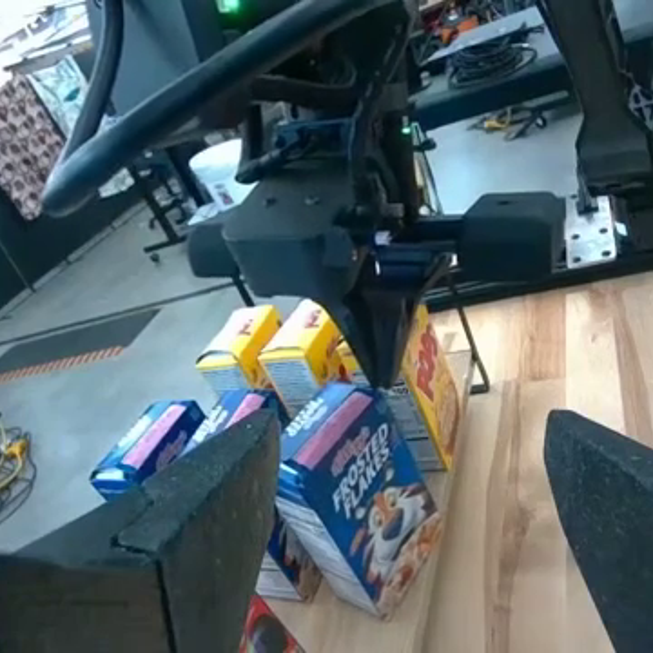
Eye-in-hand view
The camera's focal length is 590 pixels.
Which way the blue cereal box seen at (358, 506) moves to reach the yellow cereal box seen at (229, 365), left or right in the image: left.
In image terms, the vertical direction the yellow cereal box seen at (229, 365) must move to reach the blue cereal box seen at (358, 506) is down.
